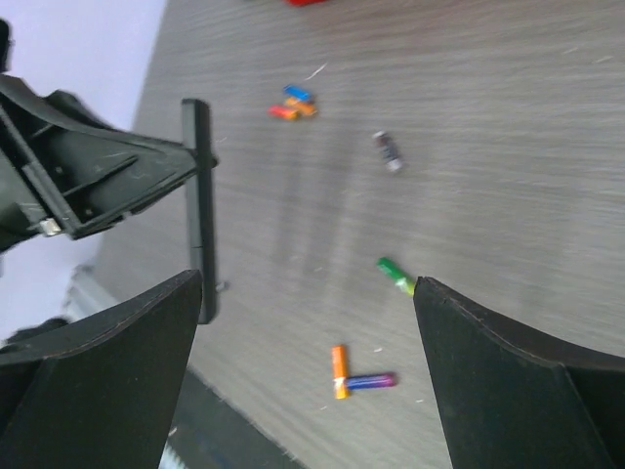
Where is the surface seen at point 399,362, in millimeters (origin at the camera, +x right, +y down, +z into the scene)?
(68, 101, 302)

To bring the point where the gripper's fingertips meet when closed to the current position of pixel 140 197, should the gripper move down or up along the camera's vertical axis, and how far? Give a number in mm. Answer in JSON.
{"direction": "up", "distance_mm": 40}

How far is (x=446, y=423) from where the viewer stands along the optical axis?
11.2 centimetres

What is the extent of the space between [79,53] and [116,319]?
732mm

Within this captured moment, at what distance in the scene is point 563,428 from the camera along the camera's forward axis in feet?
0.20

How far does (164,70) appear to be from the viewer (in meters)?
0.64

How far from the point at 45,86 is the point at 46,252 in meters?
0.29

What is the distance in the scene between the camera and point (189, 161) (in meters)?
0.23

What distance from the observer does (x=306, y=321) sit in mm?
366

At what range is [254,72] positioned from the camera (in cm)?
47.8

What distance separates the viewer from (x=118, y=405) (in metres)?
0.09

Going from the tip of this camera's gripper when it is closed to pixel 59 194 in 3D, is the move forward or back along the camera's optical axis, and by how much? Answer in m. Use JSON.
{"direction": "forward", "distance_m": 0.071}

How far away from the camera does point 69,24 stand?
626 millimetres

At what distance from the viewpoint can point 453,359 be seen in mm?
108

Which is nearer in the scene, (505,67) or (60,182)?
(60,182)

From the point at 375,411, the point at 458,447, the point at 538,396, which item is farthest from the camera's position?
the point at 375,411

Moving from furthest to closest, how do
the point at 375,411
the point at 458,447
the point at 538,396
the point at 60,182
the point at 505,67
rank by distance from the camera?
the point at 375,411 > the point at 505,67 > the point at 60,182 > the point at 458,447 > the point at 538,396

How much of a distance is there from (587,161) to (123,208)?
29.4 centimetres

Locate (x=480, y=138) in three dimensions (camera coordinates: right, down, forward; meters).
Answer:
(0.127, -0.073, 0.289)

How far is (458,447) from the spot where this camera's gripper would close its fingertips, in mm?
74

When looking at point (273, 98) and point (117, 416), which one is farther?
point (273, 98)

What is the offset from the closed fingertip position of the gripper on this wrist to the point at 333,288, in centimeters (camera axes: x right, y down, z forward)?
(2.1, 3.2, 20.3)

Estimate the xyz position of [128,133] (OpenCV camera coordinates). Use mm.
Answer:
(-113, -61, 232)

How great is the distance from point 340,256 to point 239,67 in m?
0.30

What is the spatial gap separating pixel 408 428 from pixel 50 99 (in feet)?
1.14

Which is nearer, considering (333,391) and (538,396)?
(538,396)

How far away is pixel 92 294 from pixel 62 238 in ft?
0.43
